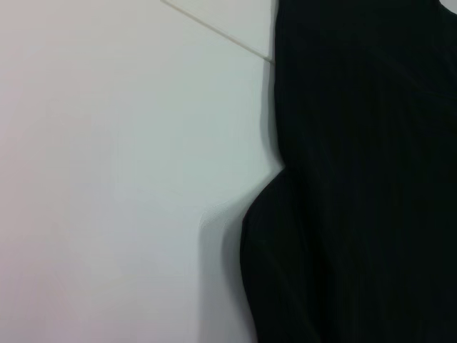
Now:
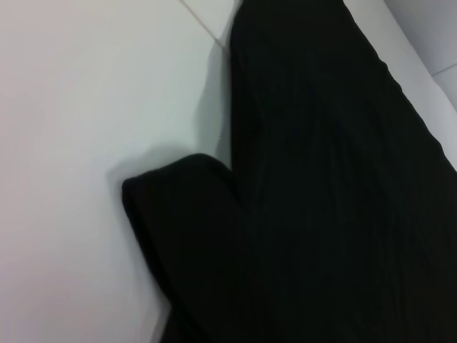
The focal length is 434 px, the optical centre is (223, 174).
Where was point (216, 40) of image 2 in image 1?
[265, 58]
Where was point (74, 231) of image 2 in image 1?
[200, 279]
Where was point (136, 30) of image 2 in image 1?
[196, 84]
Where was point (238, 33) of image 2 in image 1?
[283, 41]
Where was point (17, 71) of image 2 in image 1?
[122, 164]
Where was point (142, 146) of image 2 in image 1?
[230, 188]
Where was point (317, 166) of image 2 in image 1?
[390, 141]
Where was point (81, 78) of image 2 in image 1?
[168, 149]
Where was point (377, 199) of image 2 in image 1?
out of view
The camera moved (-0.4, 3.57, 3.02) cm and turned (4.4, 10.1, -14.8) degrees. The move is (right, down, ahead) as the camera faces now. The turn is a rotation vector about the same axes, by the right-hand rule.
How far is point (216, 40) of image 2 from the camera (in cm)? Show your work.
Same point in image 1: (265, 58)
Lens distortion: small
Corrected for the turn = (265, 58) rotated by (-4.4, -10.1, 14.8) degrees = (212, 98)
Disparity in y = 98 - 40 = 58 px
Pixels from centre = 98 - 174 = -76 px
Depth = (focal length * move down - pixels from centre * move ahead) / disparity = (434 * 3.57 - (-76) * 3.02) / 58 = (1549.38 - (-229.52)) / 58 = 1778.9 / 58 = 30.7 cm
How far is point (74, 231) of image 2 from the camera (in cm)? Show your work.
Same point in image 1: (200, 279)
Lens distortion: small
Corrected for the turn = (200, 279) rotated by (-4.4, -10.1, 14.8) degrees = (89, 298)
Disparity in y = 298 - 231 = 67 px
Pixels from centre = 298 - 174 = 124 px
Depth = (focal length * move down - pixels from centre * move ahead) / disparity = (434 * 3.57 - 124 * 3.02) / 67 = (1549.38 - 374.48) / 67 = 1174.9 / 67 = 17.5 cm
